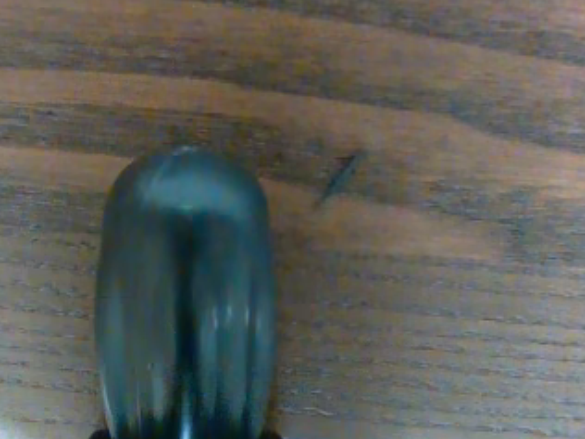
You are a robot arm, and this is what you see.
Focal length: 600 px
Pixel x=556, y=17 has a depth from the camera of 85 millimetres.
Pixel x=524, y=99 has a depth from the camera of 87 millimetres.
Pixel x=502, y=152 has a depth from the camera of 88 millimetres.
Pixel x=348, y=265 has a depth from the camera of 90 millimetres.
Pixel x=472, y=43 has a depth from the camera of 84 millimetres.
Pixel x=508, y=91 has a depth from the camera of 86 millimetres.
